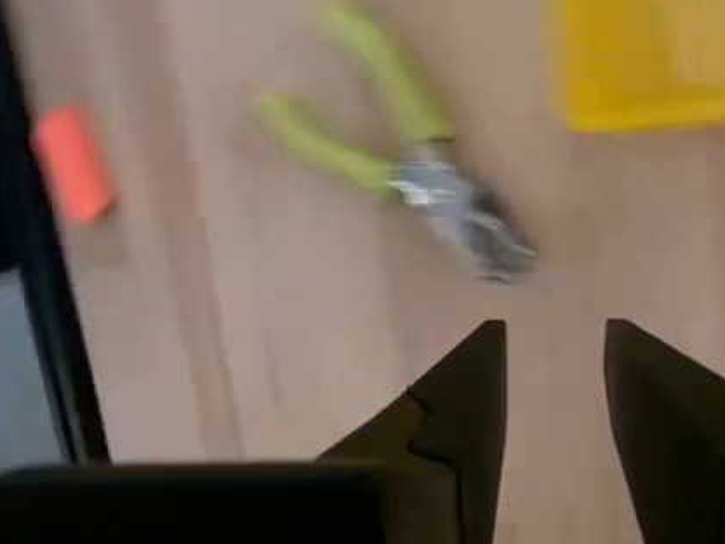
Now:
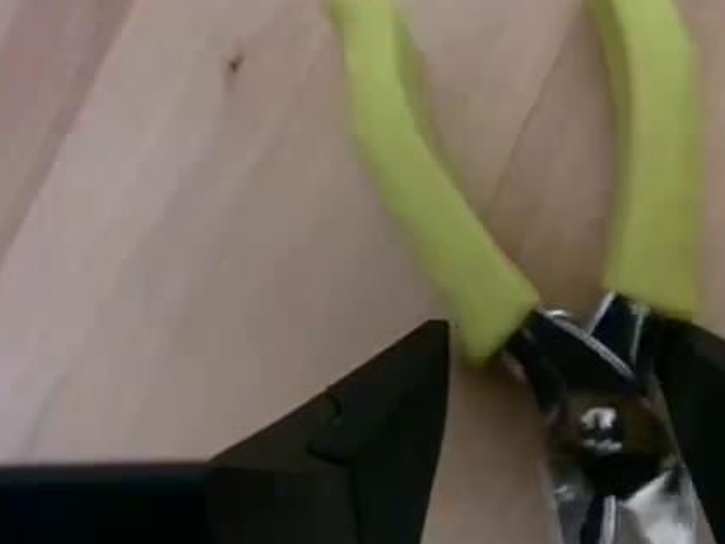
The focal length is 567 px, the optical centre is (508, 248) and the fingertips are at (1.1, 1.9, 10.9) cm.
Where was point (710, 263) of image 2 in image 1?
[444, 104]
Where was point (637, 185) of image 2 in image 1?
[388, 104]
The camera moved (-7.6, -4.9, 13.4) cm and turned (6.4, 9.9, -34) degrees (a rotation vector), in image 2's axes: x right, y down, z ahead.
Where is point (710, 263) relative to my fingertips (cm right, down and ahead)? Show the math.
In image 1: (444, 104)
Lens distortion: small
With the camera's turn undone = (444, 104) rotated by (-6.4, -9.9, 34) degrees = (425, 125)
Shift in x = 425 − 710 = -285 px
Pixels from centre = 425 − 508 = -83 px
Depth = (focal length × move right − pixels from centre × move ahead) ÷ shift = (567 × (-7.6) − (-83) × 13.4) ÷ (-285) = (-4309.2 − (-1112.2)) ÷ (-285) = -3197 ÷ (-285) = 11.2 cm
Right of the camera = (x − centre x) × depth ÷ focal length = (710 − 508) × 11.2 ÷ 567 = 4.0 cm
Down from the camera = (y − centre y) × depth ÷ focal length = (263 − 248) × 11.2 ÷ 567 = 0.3 cm
From the fingertips = (right, down, depth) − fingertips = (4.0, 0.3, 11.2) − (1.1, 1.9, 10.9) = (2.9, -1.6, 0.3) cm
Is that point where the fingertips would close? maybe
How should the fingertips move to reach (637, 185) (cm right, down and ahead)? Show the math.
In image 1: (388, 104)
Lens distortion: small
With the camera's turn undone = (388, 104) rotated by (-6.4, -9.9, 34) degrees = (378, 91)
Shift in x = 378 − 637 = -259 px
Pixels from centre = 378 − 508 = -130 px
Depth = (focal length × move right − pixels from centre × move ahead) ÷ shift = (567 × (-7.6) − (-130) × 13.4) ÷ (-259) = (-4309.2 − (-1742)) ÷ (-259) = -2567.2 ÷ (-259) = 9.9 cm
Right of the camera = (x − centre x) × depth ÷ focal length = (637 − 508) × 9.9 ÷ 567 = 2.3 cm
Down from the camera = (y − centre y) × depth ÷ focal length = (185 − 248) × 9.9 ÷ 567 = -1.1 cm
From the fingertips = (right, down, depth) − fingertips = (2.3, -1.1, 9.9) − (1.1, 1.9, 10.9) = (1.2, -3.0, -1.0) cm
Is that point where the fingertips would close? no
